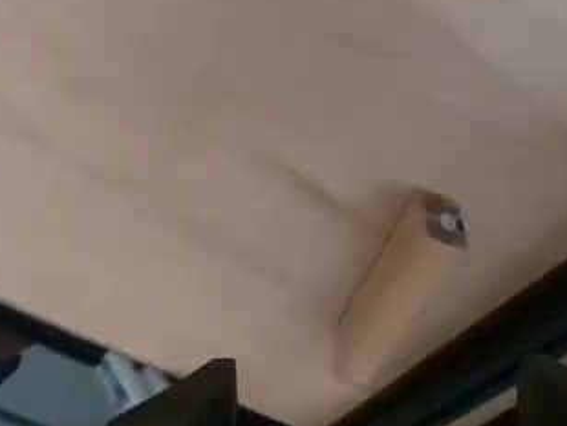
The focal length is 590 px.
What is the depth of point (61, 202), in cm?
20.3
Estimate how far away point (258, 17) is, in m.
0.15
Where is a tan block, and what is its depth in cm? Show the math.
Position in the image: (395, 284)
Opposite edges: (367, 272), (421, 304)
Size in pixels = √((421 − 367)² + (304 − 272)²) = 63 px
True size ≈ 2.2 cm
Depth = focal length × true size / size in pixels = 590 × 2.2 / 63 = 20.6 cm
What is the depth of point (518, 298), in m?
0.22
